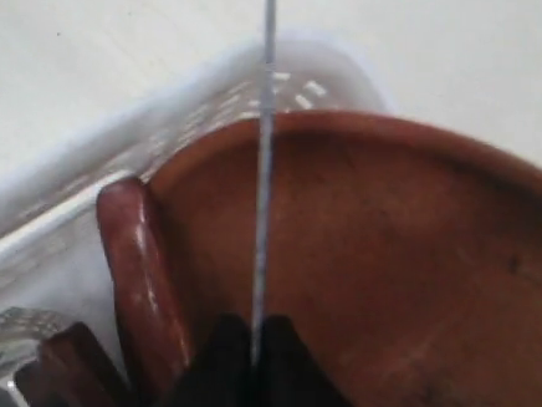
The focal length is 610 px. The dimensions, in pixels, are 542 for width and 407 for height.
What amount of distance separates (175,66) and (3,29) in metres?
0.05

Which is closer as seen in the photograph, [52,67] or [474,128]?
[52,67]

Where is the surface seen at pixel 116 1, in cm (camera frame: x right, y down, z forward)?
(-5.0, -6.5, 19.6)

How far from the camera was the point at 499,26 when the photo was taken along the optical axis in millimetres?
239

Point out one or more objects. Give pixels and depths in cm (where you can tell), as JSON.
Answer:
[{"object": "thin steel knife blade", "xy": [264, 157]}, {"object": "plate", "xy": [423, 294]}, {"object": "reddish wooden spoon", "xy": [143, 283], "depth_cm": 12.3}]

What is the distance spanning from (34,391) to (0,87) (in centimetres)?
10.2

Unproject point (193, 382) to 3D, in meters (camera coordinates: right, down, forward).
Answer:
(-0.011, 0.026, 0.090)

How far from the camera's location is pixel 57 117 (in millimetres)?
188

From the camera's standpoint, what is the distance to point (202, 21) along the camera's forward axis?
0.20 metres

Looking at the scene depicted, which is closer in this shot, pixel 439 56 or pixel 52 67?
pixel 52 67

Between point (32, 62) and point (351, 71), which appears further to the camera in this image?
point (351, 71)

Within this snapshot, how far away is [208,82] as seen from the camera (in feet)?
0.67

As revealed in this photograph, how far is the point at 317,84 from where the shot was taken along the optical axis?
0.22m

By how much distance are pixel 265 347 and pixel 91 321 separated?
0.10 metres

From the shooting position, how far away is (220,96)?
0.673 feet

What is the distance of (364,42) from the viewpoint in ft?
0.73

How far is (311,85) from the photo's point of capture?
216 millimetres
